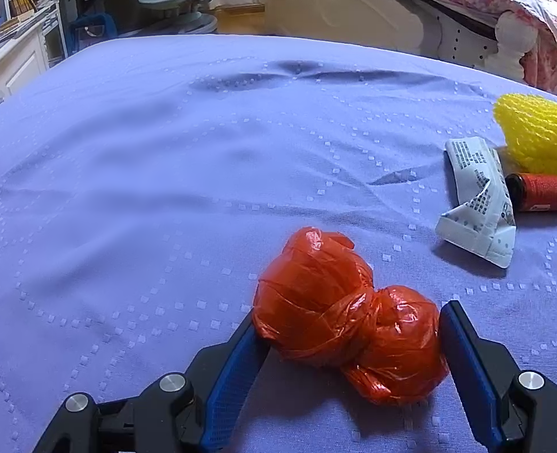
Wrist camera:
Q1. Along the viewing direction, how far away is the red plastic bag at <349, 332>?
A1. 10.3 cm

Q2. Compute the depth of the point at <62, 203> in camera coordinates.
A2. 19.1 cm

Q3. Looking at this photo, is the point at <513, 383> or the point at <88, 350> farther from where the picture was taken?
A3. the point at <88, 350>

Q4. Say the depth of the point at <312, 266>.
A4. 10.7 cm

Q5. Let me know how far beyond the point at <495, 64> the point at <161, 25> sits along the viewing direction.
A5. 150.8 cm

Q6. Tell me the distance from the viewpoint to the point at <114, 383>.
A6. 12.2 cm

